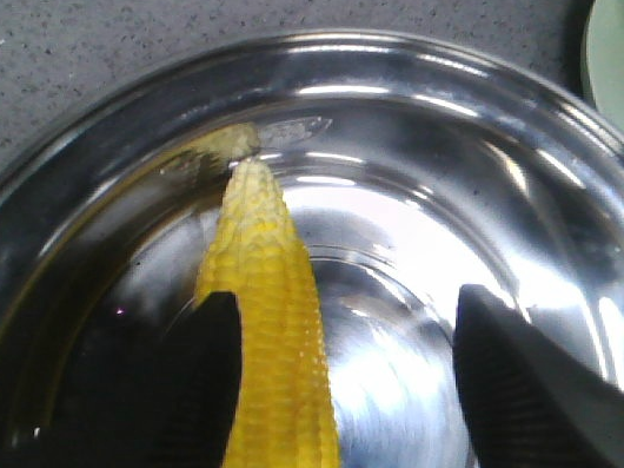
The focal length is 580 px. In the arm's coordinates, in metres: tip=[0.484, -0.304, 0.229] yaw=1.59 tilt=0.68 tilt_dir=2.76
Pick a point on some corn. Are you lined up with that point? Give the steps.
Corn: pixel (283, 436)
Where the gripper would land, going straight down: (278, 324)
Gap right in the picture ≈ 0.002 m
Gap up in the picture ≈ -0.032 m
Picture right, in the arm's axes = (cos(yaw), sin(yaw)) = (cos(1.59), sin(1.59)) = (-0.019, 1.000)
Picture up, in the arm's axes = (-sin(yaw), cos(yaw)) = (-1.000, -0.019)
Move = gap right · picture right + gap up · picture up = 0.002 · (-0.019, 1.000) + (-0.032) · (-1.000, -0.019) = (0.032, 0.003) m
Goal = tip + move = (0.484, -0.304) + (0.032, 0.003) = (0.516, -0.301) m
Distance to move = √(0.032² + 0.003²) = 0.032 m
Lined up (within 0.02 m)? 0.032 ≥ 0.02, so no
